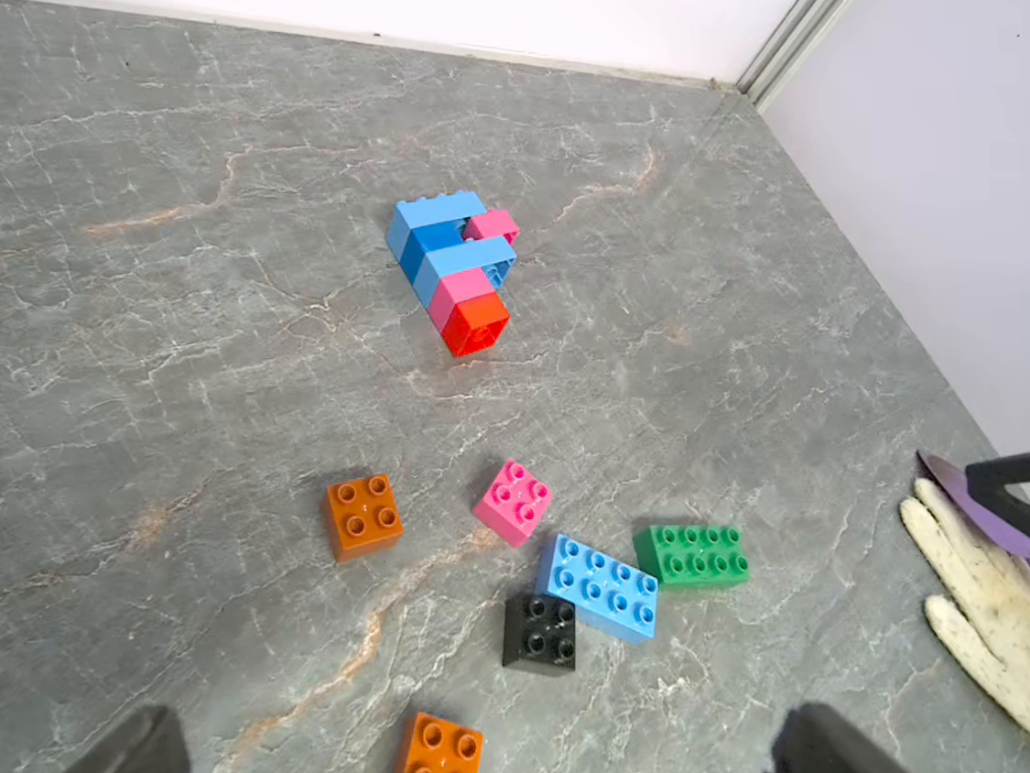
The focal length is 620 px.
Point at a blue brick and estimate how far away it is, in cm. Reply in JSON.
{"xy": [612, 591], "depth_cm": 33.4}
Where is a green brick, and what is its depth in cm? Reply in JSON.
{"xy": [685, 552], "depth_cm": 36.3}
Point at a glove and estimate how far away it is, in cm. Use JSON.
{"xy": [996, 633], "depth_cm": 44.3}
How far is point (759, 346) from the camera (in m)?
0.517
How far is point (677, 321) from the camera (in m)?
0.497
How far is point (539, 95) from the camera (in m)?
0.585
